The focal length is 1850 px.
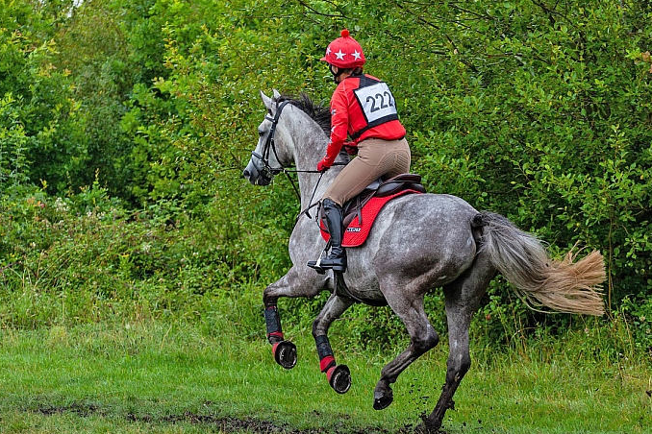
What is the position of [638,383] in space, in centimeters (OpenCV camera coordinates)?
(308, 165, 1827)

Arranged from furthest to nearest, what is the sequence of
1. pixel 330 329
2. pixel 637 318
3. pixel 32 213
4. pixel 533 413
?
1. pixel 32 213
2. pixel 330 329
3. pixel 637 318
4. pixel 533 413

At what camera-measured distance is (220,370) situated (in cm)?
2207

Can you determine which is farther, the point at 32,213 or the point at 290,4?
the point at 32,213

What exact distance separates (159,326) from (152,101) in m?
14.0

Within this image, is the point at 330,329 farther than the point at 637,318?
Yes

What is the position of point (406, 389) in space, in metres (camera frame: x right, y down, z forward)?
(0.86, 1.86, 19.86)

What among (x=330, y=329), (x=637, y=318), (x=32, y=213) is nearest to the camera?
(x=637, y=318)

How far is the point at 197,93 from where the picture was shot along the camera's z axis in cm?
2577

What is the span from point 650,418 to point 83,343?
996 cm

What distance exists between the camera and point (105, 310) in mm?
26969

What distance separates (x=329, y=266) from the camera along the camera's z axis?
15600 millimetres

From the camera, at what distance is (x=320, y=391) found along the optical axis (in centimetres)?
1991

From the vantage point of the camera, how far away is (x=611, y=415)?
1670 centimetres

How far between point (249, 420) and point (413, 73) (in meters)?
5.66

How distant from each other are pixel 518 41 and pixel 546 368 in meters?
3.65

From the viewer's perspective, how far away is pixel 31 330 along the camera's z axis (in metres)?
26.0

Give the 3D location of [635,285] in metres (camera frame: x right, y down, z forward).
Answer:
(3.45, 0.77, 20.63)

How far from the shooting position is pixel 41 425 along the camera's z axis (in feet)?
52.5

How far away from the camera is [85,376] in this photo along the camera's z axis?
20.9 metres

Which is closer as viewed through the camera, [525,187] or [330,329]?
[525,187]

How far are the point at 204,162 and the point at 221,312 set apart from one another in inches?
84.9

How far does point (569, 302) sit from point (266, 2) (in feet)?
28.9
